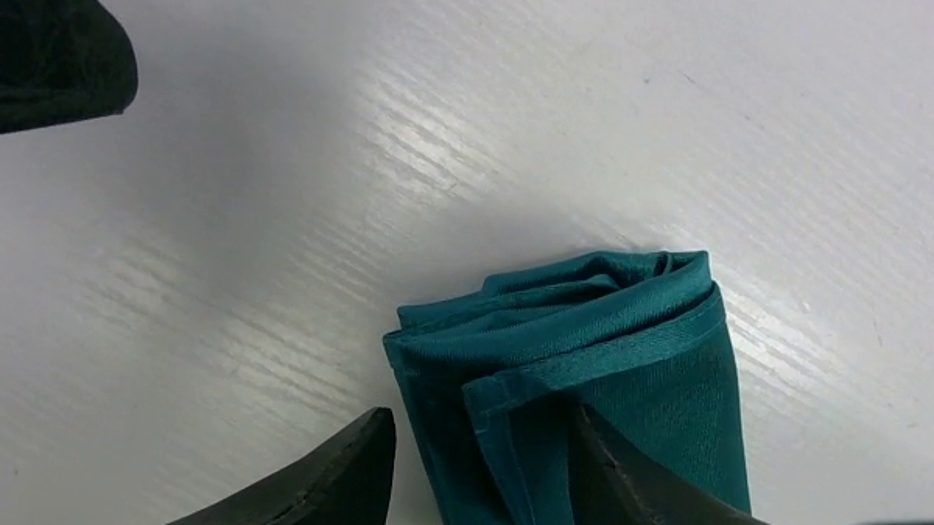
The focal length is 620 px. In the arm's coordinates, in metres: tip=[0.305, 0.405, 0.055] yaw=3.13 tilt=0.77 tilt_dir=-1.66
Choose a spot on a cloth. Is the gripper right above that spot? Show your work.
Cloth: at (620, 335)
Where the gripper would land: (479, 420)
Gap right in the picture ≈ 0.034 m
Gap up in the picture ≈ 0.020 m
Picture right, in the arm's axes = (cos(yaw), sin(yaw)) = (cos(3.13), sin(3.13)) = (-1.000, 0.012)
Picture up, in the arm's axes = (-sin(yaw), cos(yaw)) = (-0.012, -1.000)
Move = gap right × picture right + gap up × picture up = 0.034 × (-1.000, 0.012) + 0.020 × (-0.012, -1.000) = (-0.034, -0.020) m
Goal = tip + move = (0.305, 0.405) + (-0.034, -0.020) = (0.271, 0.385) m
Length of the move = √((-0.034)² + (-0.020)²) = 0.039 m
Lined up (within 0.02 m)? 0.039 ≥ 0.02, so no
